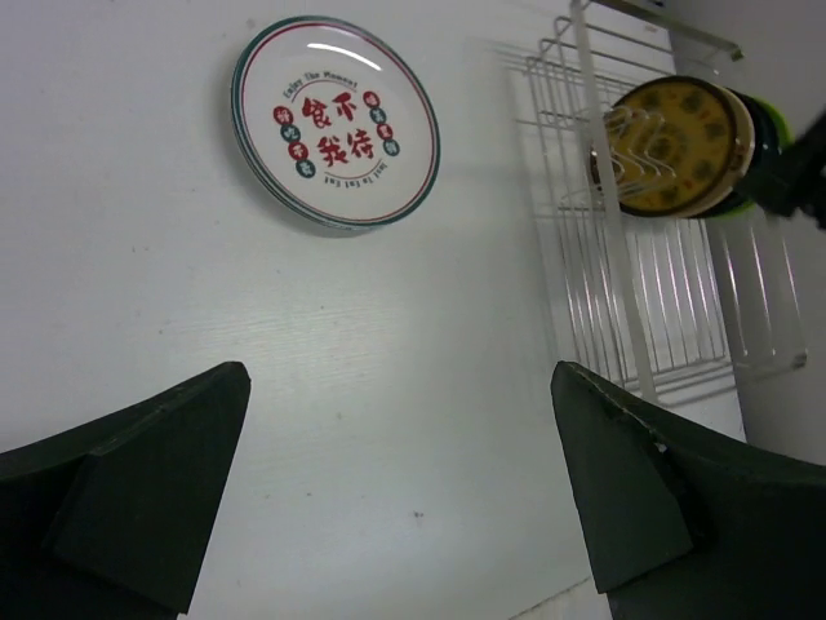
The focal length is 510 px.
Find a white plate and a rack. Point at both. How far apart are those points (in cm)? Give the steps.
White plate: pixel (337, 129), depth ≈ 41.0 cm
Rack: pixel (675, 304), depth ≈ 64.2 cm
Difference in the image plane ≈ 41.9 cm
Depth difference = 64.2 - 41.0 = 23.2 cm
Straight-line distance = √(difference in the image plane² + depth difference²) = √(41.9² + 23.2²) = 47.9 cm
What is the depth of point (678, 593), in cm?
8.0
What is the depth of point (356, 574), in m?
0.38
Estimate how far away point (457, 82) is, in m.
0.50
